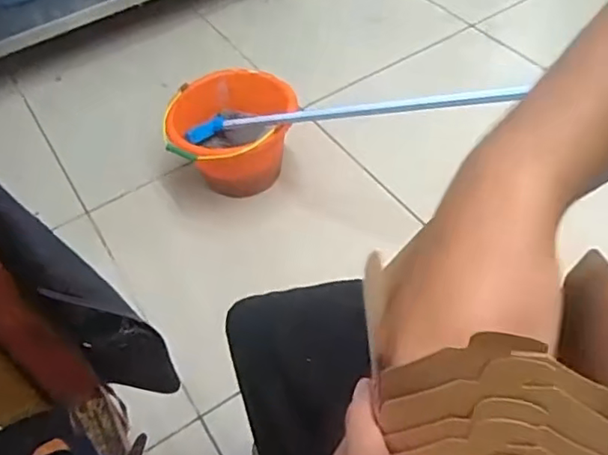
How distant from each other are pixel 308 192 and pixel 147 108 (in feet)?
2.047

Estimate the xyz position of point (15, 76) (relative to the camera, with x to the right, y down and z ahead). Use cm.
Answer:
(-77.4, -40.5, 160.5)

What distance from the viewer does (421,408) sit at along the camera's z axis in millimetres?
242

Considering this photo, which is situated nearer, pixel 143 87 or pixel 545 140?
pixel 545 140

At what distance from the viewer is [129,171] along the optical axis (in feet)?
5.493

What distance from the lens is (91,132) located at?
1.677 metres

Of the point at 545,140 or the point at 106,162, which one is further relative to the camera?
the point at 106,162

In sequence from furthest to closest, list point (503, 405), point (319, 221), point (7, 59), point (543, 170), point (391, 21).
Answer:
point (391, 21) → point (7, 59) → point (319, 221) → point (543, 170) → point (503, 405)

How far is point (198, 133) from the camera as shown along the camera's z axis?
1349mm

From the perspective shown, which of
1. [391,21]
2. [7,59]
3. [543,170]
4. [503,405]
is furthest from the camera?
[391,21]

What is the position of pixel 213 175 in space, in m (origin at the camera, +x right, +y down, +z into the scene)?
(-0.197, -0.114, 1.313)

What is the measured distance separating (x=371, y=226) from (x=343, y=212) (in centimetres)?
7.3

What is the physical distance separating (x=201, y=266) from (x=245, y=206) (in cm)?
17.0

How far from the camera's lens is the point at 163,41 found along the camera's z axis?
1.811 m

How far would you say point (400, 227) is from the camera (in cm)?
133.1

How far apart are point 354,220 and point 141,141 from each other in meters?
0.712

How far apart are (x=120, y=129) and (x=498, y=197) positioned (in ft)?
5.108

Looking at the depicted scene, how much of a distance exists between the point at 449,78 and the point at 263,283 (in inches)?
31.91

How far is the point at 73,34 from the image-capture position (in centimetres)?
169.2

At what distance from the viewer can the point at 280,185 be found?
4.553 feet

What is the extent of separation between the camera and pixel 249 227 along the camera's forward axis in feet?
4.436

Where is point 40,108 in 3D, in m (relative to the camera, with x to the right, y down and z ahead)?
(-0.724, -0.328, 1.642)

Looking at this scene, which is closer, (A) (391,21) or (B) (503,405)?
(B) (503,405)
